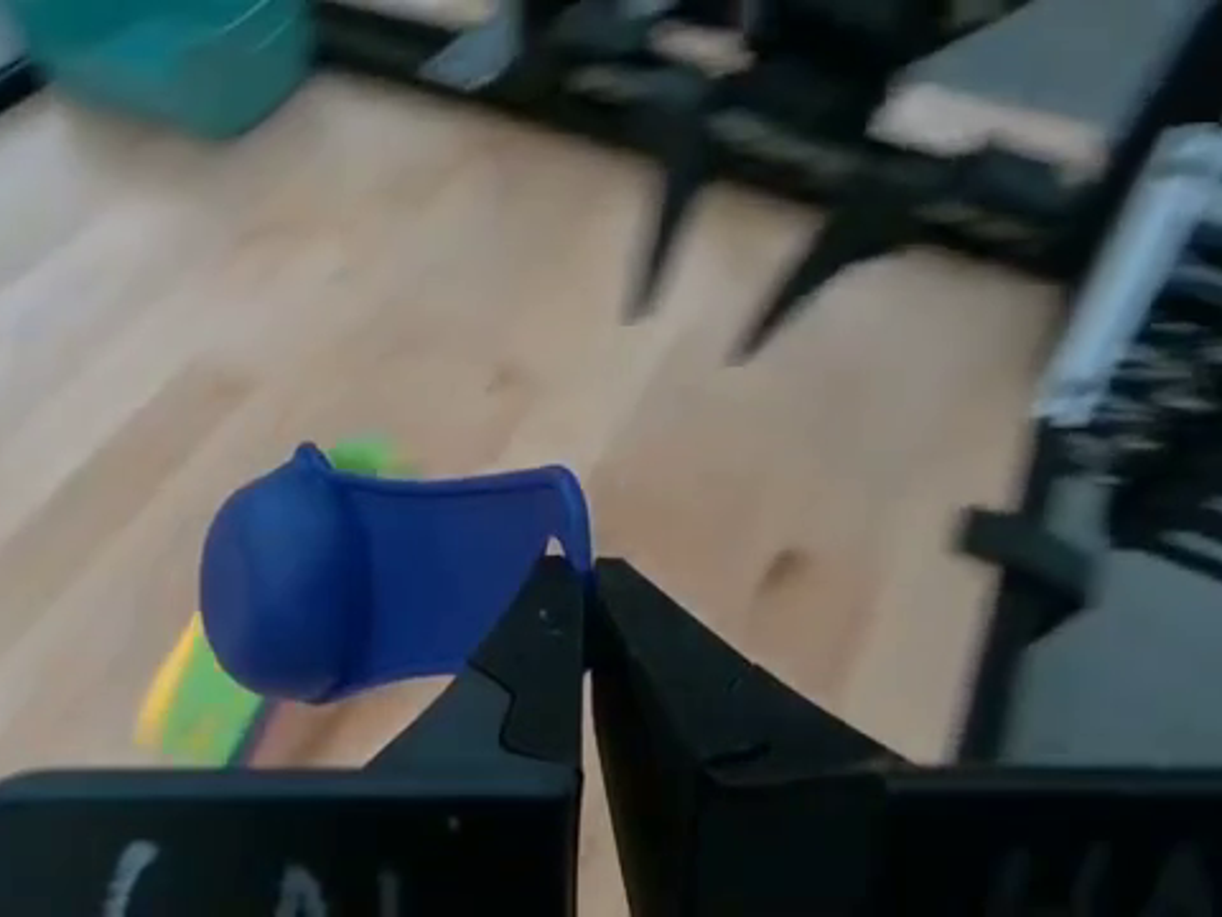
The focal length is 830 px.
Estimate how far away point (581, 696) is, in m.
0.070
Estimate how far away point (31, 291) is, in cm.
50.0
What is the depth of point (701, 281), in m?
0.495
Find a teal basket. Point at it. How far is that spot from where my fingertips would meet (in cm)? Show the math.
Where the fingertips would meet: at (581, 610), depth ≈ 11.0 cm
Teal basket: at (197, 64), depth ≈ 52.7 cm
Forward = object depth - fingertip depth = 52.7 - 11.0 = 41.7 cm
Right of the fingertips ≈ -20.8 cm
Down from the fingertips ≈ -27.7 cm
Straight-line distance = √(forward² + right² + down²) = √(41.7² + (-20.8)² + (-27.7)²) = 54.2 cm
